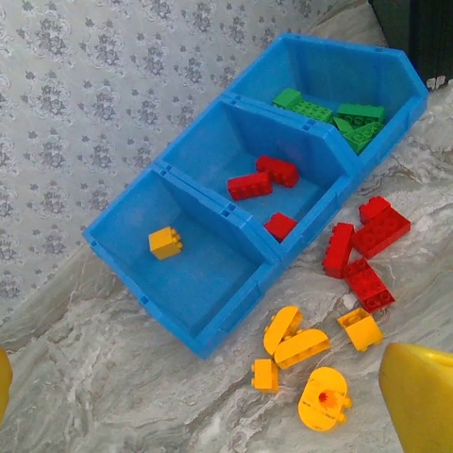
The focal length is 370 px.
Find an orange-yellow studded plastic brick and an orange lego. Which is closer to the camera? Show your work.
Orange-yellow studded plastic brick: pixel (325, 398), depth ≈ 37.6 cm
Orange lego: pixel (284, 325), depth ≈ 43.2 cm
Depths: 37.6 < 43.2
Closer: orange-yellow studded plastic brick
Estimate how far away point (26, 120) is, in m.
0.55
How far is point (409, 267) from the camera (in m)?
0.44
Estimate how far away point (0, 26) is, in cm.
47.8
